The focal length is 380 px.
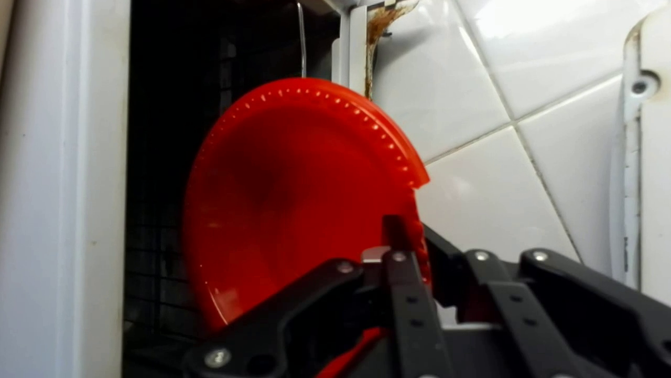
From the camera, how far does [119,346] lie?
0.134m

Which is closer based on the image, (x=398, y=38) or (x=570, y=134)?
(x=570, y=134)

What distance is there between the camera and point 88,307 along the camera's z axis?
0.127 metres

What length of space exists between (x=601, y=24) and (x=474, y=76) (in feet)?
0.241

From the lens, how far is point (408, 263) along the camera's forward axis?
0.401ft

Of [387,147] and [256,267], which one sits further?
[256,267]

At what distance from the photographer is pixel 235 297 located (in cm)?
21.3

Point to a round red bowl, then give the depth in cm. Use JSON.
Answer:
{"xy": [294, 173], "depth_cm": 20.7}

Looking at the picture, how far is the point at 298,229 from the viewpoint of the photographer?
0.215 metres

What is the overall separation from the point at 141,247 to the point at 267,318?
0.325 meters

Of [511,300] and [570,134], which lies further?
[570,134]

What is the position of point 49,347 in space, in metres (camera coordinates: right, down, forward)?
(-0.098, 0.053, 0.131)

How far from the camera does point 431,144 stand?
272 mm

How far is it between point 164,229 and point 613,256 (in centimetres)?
34.7

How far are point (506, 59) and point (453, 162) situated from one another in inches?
2.89

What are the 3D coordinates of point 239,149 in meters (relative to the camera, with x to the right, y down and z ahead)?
(-0.052, -0.022, 0.201)

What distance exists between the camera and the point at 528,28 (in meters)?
0.243

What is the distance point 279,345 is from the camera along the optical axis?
9.0cm
